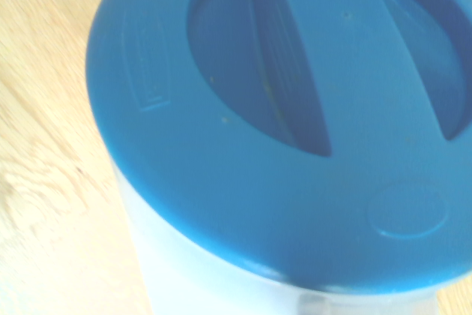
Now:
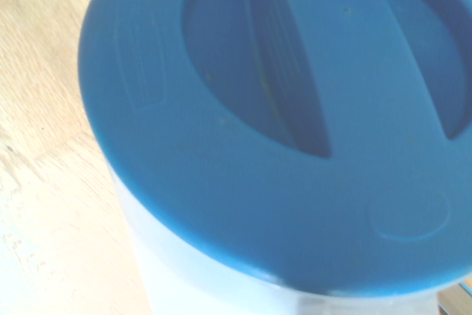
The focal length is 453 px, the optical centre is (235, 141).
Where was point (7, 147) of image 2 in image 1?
[76, 168]
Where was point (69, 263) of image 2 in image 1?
[134, 295]
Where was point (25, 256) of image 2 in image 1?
[91, 284]
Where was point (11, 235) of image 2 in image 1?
[78, 262]
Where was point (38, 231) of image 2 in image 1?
[104, 257]
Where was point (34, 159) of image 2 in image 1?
[102, 181]
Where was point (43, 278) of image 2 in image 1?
[109, 311]
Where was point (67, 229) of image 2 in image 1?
[132, 257]
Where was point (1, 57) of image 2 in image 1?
[74, 80]
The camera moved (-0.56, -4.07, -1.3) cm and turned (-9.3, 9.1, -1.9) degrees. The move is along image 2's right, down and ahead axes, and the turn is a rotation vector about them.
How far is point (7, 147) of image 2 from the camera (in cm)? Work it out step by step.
Same point in image 1: (76, 168)
Lens distortion: small
With the camera's turn undone = (76, 168) rotated by (9.3, -9.1, 1.9) degrees = (-11, 86)
Disparity in y = 86 - 147 = -61 px
Pixels from centre = 86 - 141 = -55 px
Depth = (focal length * move down - pixels from centre * move ahead) / disparity = (453 * (-4.07) - (-55) * (-1.3)) / (-61) = (-1843.71 - 71.5) / (-61) = -1915.21 / (-61) = 31.4 cm
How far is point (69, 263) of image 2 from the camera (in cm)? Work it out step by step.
Same point in image 1: (134, 295)
Lens distortion: small
With the camera's turn undone = (134, 295) rotated by (9.3, -9.1, 1.9) degrees = (57, 217)
Disparity in y = 217 - 263 = -46 px
Pixels from centre = 217 - 141 = 76 px
Depth = (focal length * move down - pixels from centre * move ahead) / disparity = (453 * (-4.07) - 76 * (-1.3)) / (-46) = (-1843.71 - (-98.8)) / (-46) = -1744.91 / (-46) = 37.9 cm
